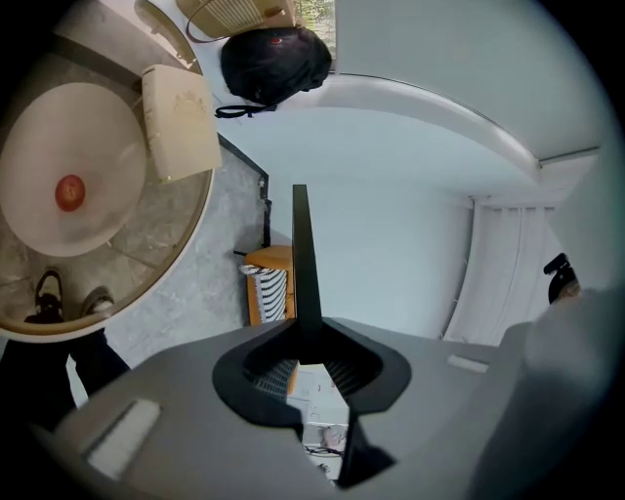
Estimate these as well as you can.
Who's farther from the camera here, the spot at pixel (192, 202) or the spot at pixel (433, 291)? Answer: the spot at pixel (433, 291)
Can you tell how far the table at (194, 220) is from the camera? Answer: 0.30m
